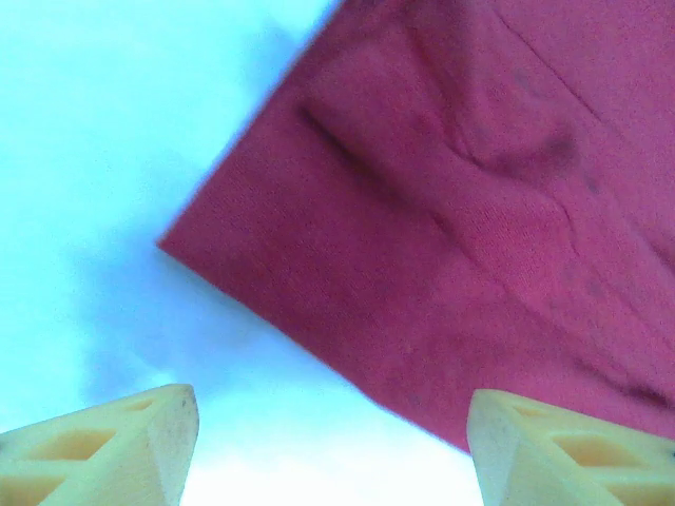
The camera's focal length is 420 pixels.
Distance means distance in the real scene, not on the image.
Can you estimate how far the spot at (518, 127) is from the spot at (266, 296)? ~10.3 cm.
For this image, determine the depth of the spot at (518, 127). ~14.2 cm.
Is it the case that the spot at (266, 296) is closer to the camera than the spot at (563, 134)? Yes.
how far away is the spot at (71, 308) from the camera in this shot ~9.8 cm.
Check whether the distance from the camera to the spot at (114, 84) is below 20 cm. Yes.
Looking at this photo, what's the depth of the spot at (150, 151)? ~10.4 cm.
